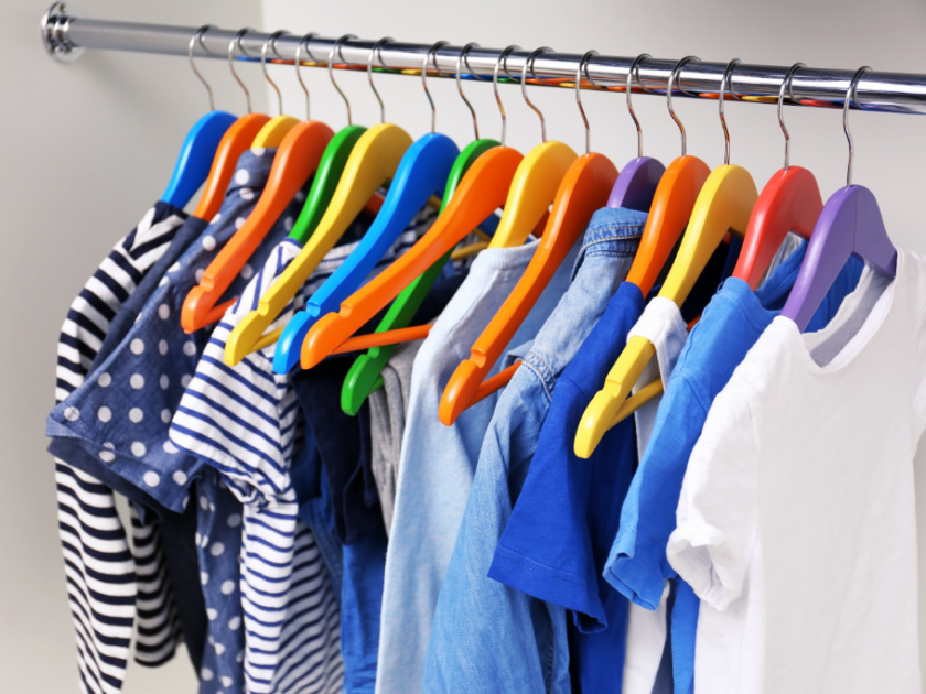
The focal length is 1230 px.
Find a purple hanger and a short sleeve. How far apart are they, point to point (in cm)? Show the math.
Purple hanger: pixel (841, 238), depth ≈ 69.8 cm
Short sleeve: pixel (719, 502), depth ≈ 63.1 cm
Difference in the image plane ≈ 16.4 cm
Depth difference = 69.8 - 63.1 = 6.7 cm
Straight-line distance = √(difference in the image plane² + depth difference²) = √(16.4² + 6.7²) = 17.7 cm
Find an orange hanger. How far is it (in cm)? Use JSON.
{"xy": [537, 273], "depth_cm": 73.6}
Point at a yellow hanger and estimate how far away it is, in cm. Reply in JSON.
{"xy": [684, 274], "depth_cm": 68.9}
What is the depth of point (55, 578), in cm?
104.1
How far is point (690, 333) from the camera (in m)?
0.662
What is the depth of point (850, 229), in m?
0.705
